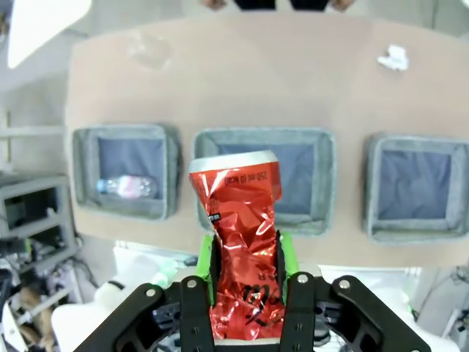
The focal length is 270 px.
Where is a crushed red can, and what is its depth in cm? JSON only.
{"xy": [237, 186], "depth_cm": 14.1}
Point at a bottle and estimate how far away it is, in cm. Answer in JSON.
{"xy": [129, 187], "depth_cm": 62.8}
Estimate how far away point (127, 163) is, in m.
0.670
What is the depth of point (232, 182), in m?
0.140
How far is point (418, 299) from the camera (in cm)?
140.0
